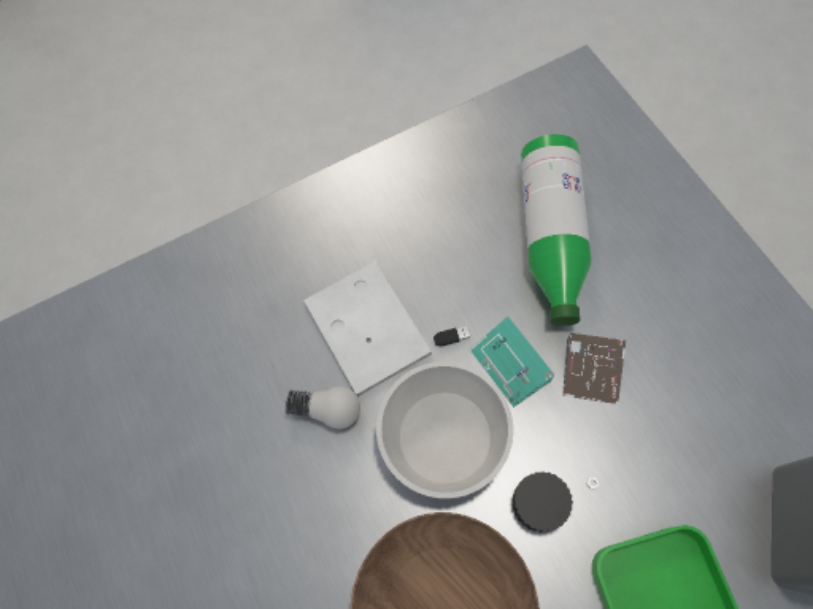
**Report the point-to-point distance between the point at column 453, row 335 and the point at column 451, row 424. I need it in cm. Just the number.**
9.4

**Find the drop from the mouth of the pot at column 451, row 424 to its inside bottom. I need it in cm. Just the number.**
4.9

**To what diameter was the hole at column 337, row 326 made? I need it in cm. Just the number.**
1.6

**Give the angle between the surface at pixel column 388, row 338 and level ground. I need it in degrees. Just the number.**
0

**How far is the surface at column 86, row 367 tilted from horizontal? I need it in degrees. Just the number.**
0

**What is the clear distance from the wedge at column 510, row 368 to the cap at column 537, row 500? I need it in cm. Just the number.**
6.9

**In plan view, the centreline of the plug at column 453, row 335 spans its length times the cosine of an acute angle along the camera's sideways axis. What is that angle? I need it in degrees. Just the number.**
15

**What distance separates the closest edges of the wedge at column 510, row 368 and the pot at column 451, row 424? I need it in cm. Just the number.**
2.5

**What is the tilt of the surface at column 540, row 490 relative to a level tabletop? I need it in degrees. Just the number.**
0

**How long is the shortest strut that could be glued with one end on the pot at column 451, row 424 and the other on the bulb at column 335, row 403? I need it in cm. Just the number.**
2.8

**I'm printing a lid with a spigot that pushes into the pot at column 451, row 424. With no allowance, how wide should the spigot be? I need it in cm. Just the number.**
11.8

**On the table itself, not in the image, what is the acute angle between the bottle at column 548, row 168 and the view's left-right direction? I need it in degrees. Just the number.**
90

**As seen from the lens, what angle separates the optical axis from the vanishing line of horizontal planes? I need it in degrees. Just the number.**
68

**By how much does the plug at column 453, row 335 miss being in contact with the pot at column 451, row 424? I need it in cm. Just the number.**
4.1

